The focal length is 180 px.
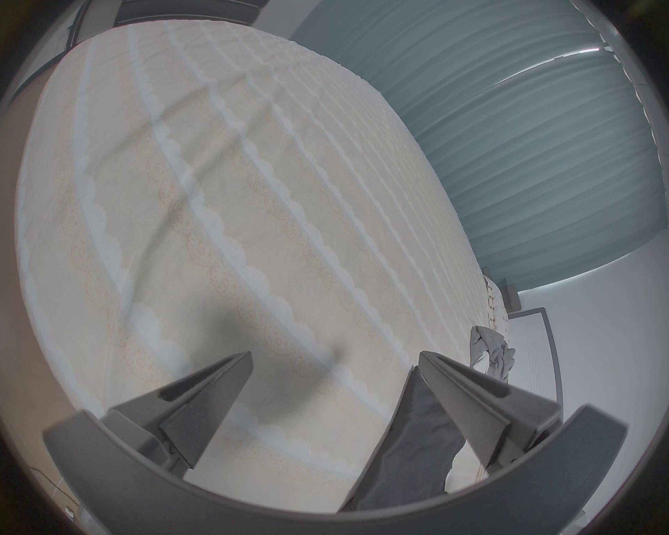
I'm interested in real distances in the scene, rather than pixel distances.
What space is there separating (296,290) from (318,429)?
0.402ft

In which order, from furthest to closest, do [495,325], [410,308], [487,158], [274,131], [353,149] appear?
[487,158] > [495,325] > [353,149] > [410,308] > [274,131]

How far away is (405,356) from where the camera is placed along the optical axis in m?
0.224

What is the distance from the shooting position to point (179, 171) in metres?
0.106

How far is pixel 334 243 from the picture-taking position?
0.640 ft

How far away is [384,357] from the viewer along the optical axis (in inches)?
7.76

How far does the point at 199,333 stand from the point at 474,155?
165.4 centimetres

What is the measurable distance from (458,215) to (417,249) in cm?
133.3

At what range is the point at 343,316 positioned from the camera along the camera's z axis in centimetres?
17.6

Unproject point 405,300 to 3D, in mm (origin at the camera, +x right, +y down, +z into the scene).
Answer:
(105, 49, 258)

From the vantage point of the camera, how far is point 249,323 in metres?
0.119

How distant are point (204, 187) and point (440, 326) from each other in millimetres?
426

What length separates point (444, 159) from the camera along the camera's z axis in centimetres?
112.2

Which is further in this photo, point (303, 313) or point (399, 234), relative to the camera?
point (399, 234)

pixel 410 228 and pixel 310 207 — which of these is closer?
pixel 310 207

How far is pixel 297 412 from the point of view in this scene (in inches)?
4.61

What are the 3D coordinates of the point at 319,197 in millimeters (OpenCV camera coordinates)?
(-17, -81, 200)

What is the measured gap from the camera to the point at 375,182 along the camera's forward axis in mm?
306

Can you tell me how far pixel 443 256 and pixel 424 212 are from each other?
13.8 centimetres

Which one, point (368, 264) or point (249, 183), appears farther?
point (368, 264)

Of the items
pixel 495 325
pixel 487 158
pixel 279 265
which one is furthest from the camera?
pixel 487 158

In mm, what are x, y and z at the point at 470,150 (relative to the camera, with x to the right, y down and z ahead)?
(991, -849, 979)

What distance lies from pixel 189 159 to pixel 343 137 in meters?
0.264
